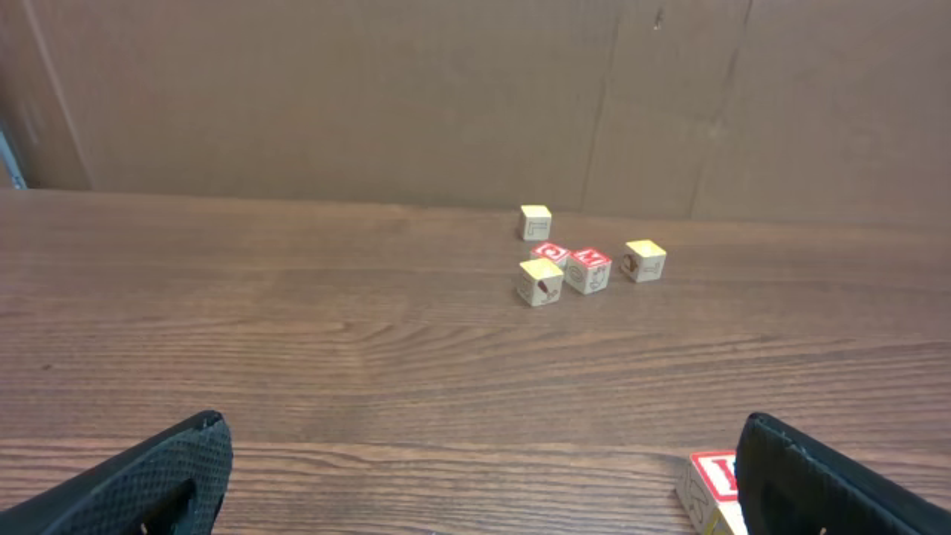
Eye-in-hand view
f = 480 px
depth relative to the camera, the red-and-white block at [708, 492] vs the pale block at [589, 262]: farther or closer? closer
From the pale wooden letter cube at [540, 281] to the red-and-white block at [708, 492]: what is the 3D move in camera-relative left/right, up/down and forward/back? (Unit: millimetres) right by 64, down by 104 and back by 176
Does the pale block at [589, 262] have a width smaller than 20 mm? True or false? false
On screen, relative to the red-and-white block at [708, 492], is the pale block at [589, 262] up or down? up
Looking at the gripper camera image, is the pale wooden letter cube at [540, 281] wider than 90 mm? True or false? false
